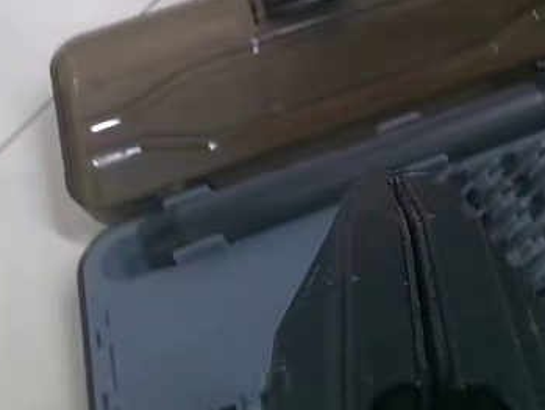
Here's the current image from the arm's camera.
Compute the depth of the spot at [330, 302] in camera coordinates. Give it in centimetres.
Roughly 6.6 cm.
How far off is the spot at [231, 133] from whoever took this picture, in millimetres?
Roughly 216 mm.
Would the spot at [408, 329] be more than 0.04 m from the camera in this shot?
Yep.
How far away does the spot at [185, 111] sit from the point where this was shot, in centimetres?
Roughly 22.5 cm.
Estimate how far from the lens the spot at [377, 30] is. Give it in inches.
Roughly 9.1 in.
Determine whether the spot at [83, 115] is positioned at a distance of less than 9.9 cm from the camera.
Nope.
